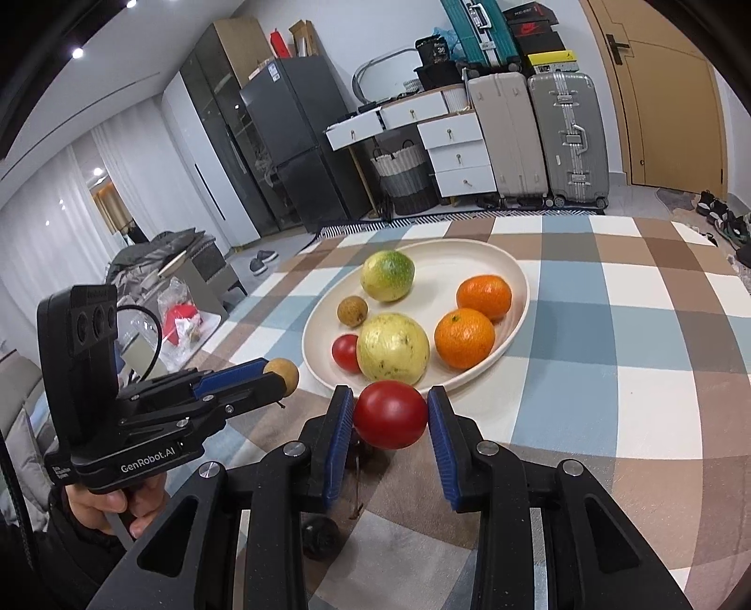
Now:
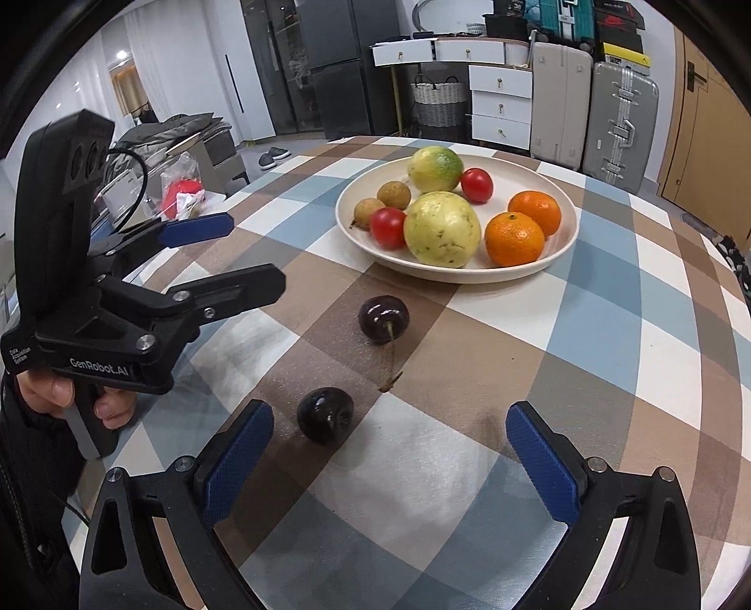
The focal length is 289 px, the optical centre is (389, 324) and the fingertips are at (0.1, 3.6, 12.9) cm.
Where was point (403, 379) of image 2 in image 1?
[376, 500]
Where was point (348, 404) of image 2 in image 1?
[333, 528]
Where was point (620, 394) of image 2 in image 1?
[597, 462]
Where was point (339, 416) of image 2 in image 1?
[321, 540]
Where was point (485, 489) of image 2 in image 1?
[460, 579]
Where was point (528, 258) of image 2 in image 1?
[478, 356]
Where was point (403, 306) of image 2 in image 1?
[361, 438]
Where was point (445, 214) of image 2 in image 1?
[383, 342]
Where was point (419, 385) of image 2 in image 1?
[392, 501]
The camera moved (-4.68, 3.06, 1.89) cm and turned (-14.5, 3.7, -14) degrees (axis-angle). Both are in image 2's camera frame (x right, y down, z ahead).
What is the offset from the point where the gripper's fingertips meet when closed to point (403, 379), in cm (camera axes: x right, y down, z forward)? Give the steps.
Match in image 1: (376, 500)
Lens distortion: too large to triangulate
Estimated depth ≈ 16.1 cm
Right of the camera = (x − centre x) × depth / focal length = (403 − 389) × 16.1 / 289 = 0.8 cm
Down from the camera = (y − centre y) × depth / focal length = (379 − 324) × 16.1 / 289 = 3.1 cm
From the fingertips = (right, down, depth) − fingertips = (0.8, 3.1, 16.1) − (0.1, 3.6, 12.9) = (0.7, -0.5, 3.2) cm
If I closed now, would that point be between the fingertips? no
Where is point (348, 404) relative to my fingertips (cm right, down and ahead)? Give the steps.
Match in image 1: (333, 528)
Lens distortion: too large to triangulate
Estimated depth ≈ 13.8 cm
Right of the camera ≈ -2.0 cm
Down from the camera ≈ 4.0 cm
From the fingertips = (right, down, depth) − fingertips = (-2.0, 4.0, 13.8) − (0.1, 3.6, 12.9) = (-2.1, 0.4, 0.9) cm
If I closed now, would that point be between the fingertips? maybe
